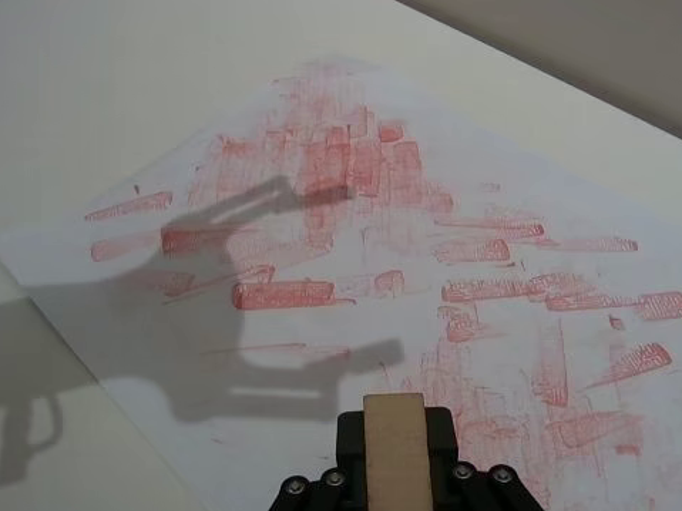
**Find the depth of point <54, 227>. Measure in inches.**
10.7 in

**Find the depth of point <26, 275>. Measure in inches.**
10.2 in

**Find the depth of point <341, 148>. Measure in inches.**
10.4 in

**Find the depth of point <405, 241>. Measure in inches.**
9.0 in

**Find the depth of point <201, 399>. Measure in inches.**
8.1 in

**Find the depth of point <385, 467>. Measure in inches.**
5.8 in

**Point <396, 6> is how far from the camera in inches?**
12.7 in

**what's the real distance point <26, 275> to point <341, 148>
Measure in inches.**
6.0 in

